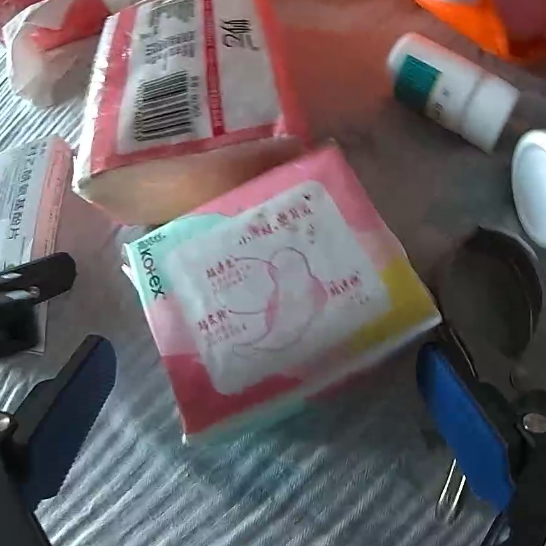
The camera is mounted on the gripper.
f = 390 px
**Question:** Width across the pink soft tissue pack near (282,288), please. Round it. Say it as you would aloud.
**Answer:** Three inches

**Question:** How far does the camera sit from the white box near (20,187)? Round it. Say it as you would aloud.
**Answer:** Seven inches

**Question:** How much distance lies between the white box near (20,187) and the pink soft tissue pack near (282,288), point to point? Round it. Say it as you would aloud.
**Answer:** Six inches

